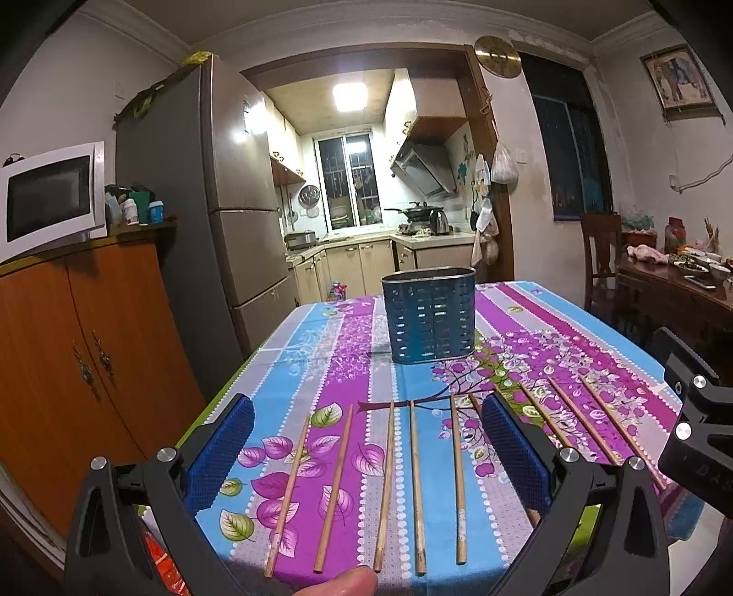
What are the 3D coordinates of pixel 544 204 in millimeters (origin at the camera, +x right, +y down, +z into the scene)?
(1143, -692, 1442)

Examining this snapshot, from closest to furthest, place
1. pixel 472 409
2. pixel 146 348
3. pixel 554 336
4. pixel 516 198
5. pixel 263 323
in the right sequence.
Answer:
pixel 472 409
pixel 554 336
pixel 146 348
pixel 263 323
pixel 516 198

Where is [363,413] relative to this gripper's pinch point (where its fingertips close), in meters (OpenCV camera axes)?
(-0.003, 0.101, 0.232)

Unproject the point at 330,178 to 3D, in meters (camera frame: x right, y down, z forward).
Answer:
(-0.469, -1.804, 3.471)

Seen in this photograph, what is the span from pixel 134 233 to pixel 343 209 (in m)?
3.20

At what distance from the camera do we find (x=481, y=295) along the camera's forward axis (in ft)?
2.44

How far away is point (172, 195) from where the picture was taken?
0.82 meters

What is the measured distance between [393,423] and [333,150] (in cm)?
383.7

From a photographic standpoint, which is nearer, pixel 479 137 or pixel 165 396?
pixel 165 396

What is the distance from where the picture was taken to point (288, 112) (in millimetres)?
2374

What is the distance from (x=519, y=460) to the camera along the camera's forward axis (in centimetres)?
7.4

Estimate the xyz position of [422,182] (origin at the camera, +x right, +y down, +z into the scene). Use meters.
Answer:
(0.585, -1.340, 2.658)

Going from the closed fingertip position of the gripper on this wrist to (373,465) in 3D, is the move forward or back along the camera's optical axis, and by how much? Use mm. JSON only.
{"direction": "forward", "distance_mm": 142}

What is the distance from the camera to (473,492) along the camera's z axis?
213 mm

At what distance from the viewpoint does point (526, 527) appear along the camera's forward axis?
6.21 inches

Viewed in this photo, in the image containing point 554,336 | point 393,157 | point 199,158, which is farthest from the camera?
point 393,157

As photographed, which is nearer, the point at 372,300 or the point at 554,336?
the point at 554,336

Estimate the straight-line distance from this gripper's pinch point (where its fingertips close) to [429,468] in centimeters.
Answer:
18.9

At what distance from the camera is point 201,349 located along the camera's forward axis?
0.99 meters

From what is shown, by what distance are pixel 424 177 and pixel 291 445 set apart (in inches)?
107.02

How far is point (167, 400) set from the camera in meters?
0.76

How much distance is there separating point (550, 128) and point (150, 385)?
2583mm

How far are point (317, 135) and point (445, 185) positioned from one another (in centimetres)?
210.7

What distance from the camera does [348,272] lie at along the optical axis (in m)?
3.32

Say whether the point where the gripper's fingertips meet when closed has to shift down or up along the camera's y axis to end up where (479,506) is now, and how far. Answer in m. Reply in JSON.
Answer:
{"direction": "down", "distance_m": 0.141}

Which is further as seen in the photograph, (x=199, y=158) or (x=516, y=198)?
(x=516, y=198)

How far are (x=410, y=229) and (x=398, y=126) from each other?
102.6cm
